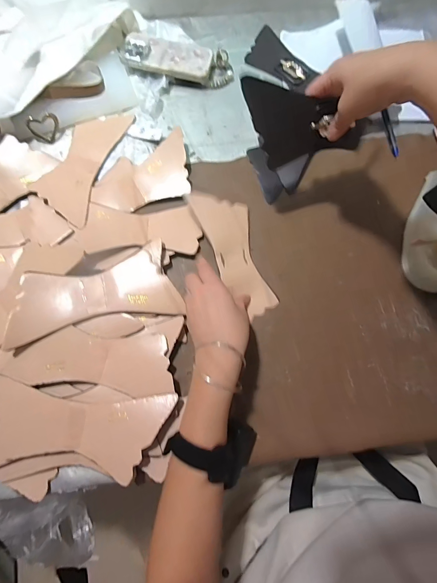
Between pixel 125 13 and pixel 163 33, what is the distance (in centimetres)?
6.9

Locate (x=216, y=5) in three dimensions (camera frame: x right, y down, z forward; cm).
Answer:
(-0.4, -56.4, 59.4)

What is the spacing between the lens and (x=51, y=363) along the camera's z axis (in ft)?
1.272

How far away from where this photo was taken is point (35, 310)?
383mm

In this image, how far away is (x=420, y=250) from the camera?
428mm

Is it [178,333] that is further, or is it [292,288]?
[292,288]

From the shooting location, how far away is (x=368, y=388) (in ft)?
1.337

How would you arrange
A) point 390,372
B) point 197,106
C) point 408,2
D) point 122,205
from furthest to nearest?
point 408,2
point 197,106
point 122,205
point 390,372

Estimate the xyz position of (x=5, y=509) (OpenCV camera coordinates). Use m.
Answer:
(-0.305, 0.312, 0.431)

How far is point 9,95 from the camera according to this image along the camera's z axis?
484 millimetres

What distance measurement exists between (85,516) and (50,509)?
79 mm

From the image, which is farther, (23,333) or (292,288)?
(292,288)

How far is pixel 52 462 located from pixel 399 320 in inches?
19.52

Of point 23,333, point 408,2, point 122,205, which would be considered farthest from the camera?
point 408,2

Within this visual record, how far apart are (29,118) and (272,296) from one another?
48.4cm

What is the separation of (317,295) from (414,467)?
1.176 feet

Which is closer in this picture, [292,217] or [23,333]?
[23,333]

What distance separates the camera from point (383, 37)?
602 millimetres

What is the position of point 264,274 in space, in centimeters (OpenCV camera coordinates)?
(6.9, -2.5, 45.1)

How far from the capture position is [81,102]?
1.668 ft

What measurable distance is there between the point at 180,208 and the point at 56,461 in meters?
0.377

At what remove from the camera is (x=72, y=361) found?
393mm

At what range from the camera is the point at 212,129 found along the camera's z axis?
52.6 cm
